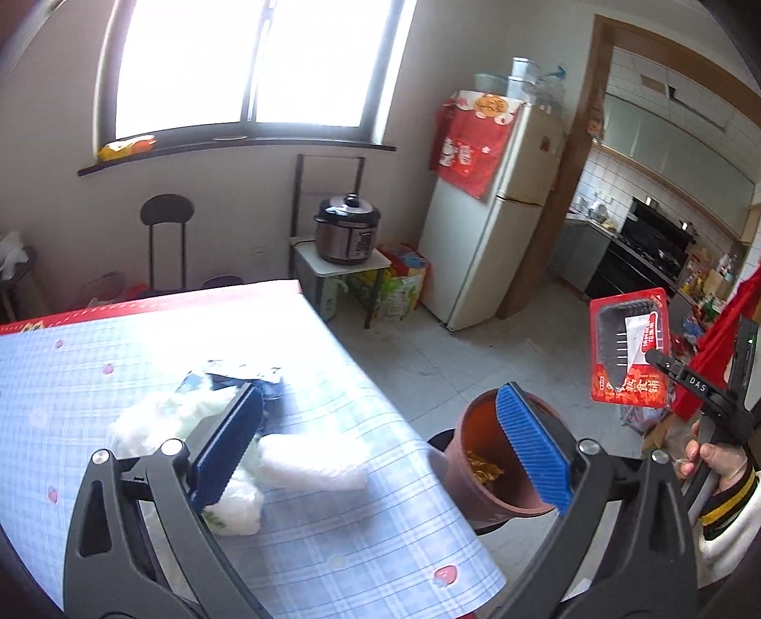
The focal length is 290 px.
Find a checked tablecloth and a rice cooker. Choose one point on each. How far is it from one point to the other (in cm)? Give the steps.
Checked tablecloth: at (333, 548), depth ≈ 23.0 cm
Rice cooker: at (347, 229), depth ≈ 116.1 cm
Difference in the image plane ≈ 57.5 cm
Depth difference = 116.1 − 23.0 = 93.1 cm
Straight-line distance = √(difference in the image plane² + depth difference²) = √(57.5² + 93.1²) = 109.4 cm
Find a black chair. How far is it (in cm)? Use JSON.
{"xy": [167, 210], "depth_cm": 83.6}
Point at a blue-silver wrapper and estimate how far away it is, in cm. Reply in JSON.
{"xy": [233, 379], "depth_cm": 32.9}
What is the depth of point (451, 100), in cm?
129.8
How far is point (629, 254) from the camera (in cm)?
206.7
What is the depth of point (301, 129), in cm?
123.7
